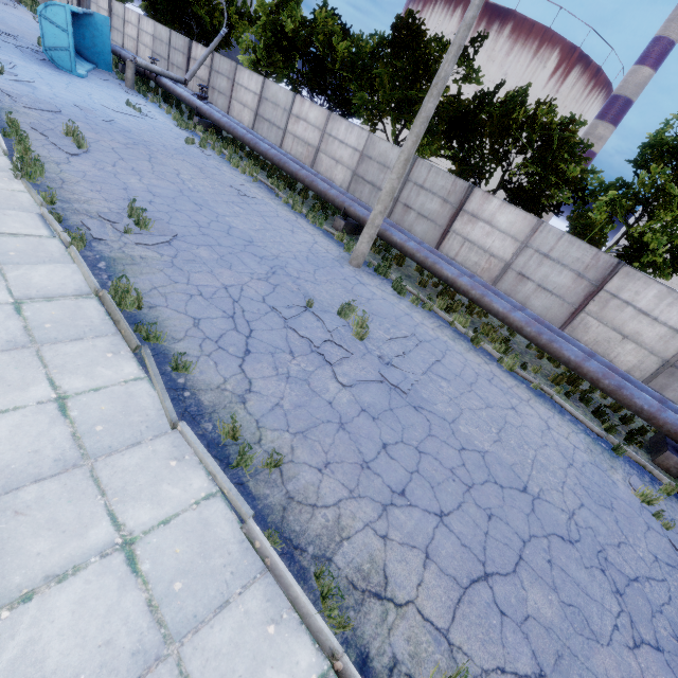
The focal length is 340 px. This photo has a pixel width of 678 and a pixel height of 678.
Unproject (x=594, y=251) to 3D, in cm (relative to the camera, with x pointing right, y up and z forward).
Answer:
(858, 293, 1138)

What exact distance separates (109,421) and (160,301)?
2753 mm

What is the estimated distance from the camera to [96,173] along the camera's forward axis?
9453 millimetres

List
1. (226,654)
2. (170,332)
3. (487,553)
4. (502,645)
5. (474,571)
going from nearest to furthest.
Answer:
(226,654), (502,645), (474,571), (487,553), (170,332)

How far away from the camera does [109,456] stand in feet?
12.4

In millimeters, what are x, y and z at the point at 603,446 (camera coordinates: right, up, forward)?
(6719, -2733, 8617)

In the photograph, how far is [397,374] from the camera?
7.36 m

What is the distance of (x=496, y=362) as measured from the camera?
398 inches

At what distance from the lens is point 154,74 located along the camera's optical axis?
2152 cm

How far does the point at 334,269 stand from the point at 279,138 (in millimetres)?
13339

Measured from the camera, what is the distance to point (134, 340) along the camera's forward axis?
5.04 m

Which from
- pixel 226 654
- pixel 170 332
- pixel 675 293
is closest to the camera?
pixel 226 654

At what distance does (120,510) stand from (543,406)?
376 inches

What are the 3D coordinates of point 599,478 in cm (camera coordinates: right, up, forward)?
(567, -304, 739)

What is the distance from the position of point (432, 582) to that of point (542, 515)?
9.43ft

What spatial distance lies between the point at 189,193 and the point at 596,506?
13.5m

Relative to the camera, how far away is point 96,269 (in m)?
6.21

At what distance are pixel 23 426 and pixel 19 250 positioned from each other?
3.84 m

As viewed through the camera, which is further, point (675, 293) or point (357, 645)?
point (675, 293)

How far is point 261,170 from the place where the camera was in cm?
1769

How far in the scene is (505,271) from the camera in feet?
43.4

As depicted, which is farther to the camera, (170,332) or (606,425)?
(606,425)
